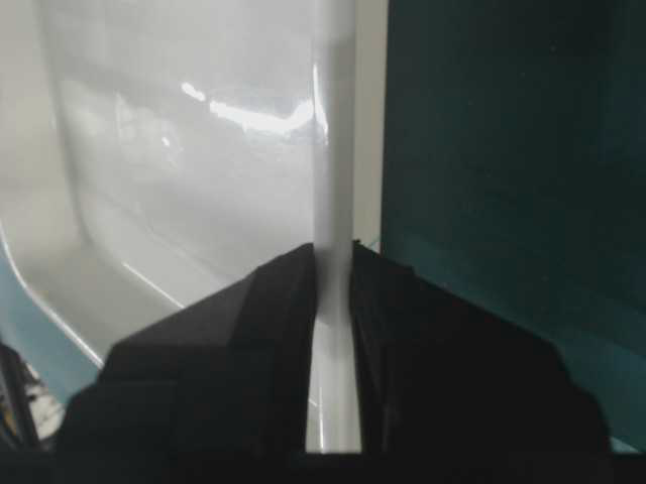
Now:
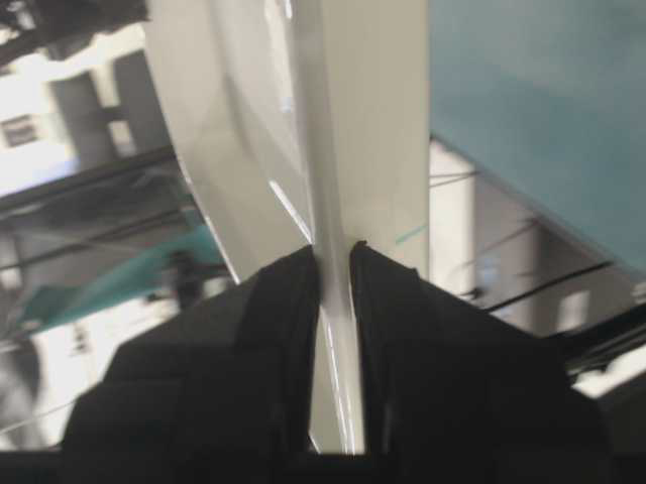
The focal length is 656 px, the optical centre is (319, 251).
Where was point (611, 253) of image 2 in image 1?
out of view
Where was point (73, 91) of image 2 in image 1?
out of view
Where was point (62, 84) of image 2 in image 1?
out of view
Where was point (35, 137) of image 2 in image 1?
out of view
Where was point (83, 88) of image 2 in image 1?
out of view
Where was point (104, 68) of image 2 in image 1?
out of view
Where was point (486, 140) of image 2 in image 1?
[55, 357]
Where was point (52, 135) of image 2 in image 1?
out of view
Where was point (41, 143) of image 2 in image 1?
out of view
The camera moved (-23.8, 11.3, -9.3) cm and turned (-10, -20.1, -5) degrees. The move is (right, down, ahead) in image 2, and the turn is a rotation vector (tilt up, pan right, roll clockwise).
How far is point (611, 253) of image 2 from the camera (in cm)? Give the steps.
In image 1: out of view, so can't triangulate
Estimated depth ≈ 68.0 cm
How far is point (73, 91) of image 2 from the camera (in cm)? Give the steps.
In image 1: out of view, so can't triangulate
Estimated depth ≈ 269.8 cm
